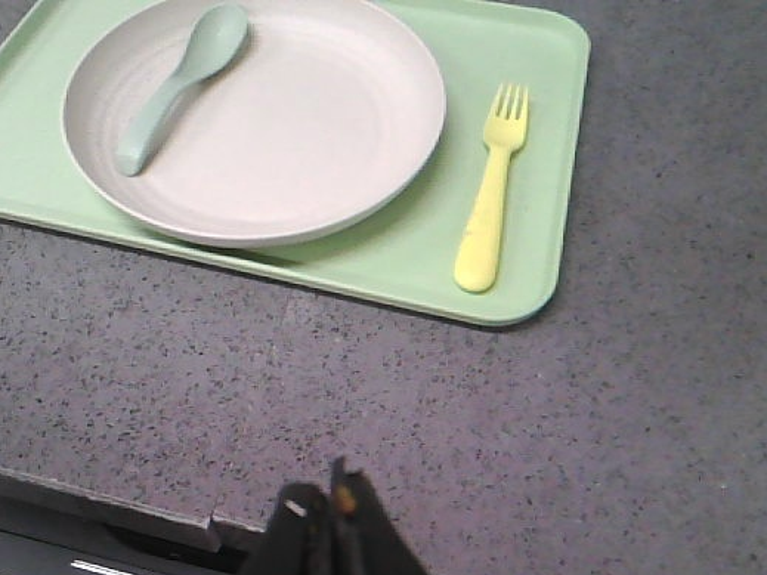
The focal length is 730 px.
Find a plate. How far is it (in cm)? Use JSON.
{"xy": [297, 141], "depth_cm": 44.8}
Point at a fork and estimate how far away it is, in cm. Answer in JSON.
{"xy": [504, 129], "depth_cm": 44.8}
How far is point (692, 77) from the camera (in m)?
0.48
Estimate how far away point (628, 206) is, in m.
0.42
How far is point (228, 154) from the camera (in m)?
0.44
